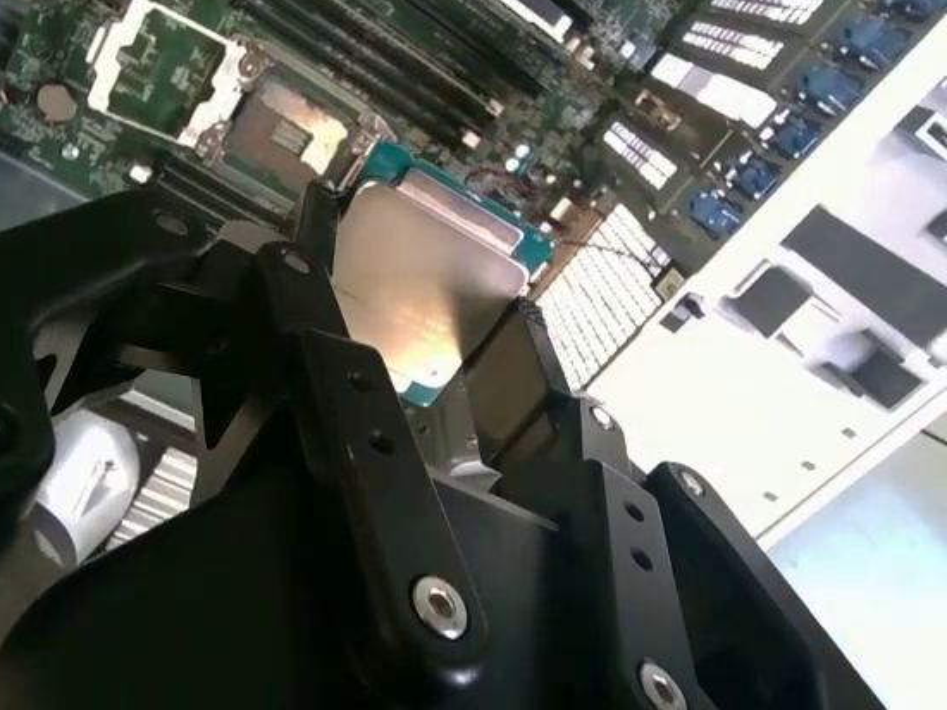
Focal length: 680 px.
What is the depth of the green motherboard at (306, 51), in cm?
36.0
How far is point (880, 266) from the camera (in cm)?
36.7
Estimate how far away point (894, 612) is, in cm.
202.4
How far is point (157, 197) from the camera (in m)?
0.108
